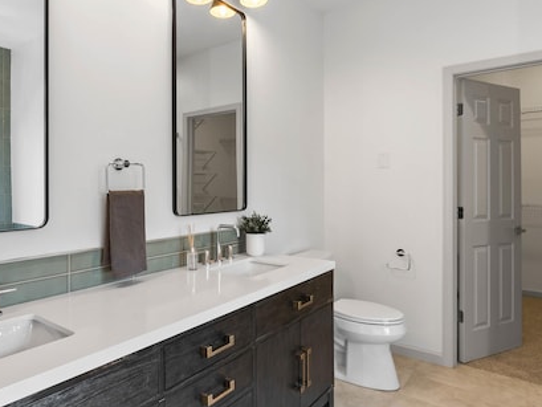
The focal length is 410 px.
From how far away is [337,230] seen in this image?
348cm

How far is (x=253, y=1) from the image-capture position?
223 cm

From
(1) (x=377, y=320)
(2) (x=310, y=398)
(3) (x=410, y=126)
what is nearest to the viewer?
(2) (x=310, y=398)

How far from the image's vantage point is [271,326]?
178cm

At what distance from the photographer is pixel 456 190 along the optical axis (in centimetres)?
306

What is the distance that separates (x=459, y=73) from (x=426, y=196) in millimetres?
872

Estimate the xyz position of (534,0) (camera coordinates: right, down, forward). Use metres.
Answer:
(1.61, -1.26, 2.73)

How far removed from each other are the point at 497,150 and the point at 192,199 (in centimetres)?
245

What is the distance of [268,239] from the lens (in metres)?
2.73

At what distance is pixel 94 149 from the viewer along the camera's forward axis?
162 cm

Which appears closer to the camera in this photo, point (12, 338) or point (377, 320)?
point (12, 338)

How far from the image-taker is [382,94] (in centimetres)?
324

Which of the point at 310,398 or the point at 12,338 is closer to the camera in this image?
the point at 12,338

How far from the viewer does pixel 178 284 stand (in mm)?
1721

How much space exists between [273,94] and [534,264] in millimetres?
3799

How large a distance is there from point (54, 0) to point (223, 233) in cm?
142

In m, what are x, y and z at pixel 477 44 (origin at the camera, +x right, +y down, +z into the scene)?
(1.36, -1.07, 2.91)

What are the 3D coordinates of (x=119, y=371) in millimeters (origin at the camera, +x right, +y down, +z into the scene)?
(-406, 449, 1077)

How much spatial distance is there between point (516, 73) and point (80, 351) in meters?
5.17

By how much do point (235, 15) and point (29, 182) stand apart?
1.61 meters

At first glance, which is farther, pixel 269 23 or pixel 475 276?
pixel 475 276

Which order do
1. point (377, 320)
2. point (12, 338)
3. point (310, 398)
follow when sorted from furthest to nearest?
point (377, 320) > point (310, 398) > point (12, 338)

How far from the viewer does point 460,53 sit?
2.96m
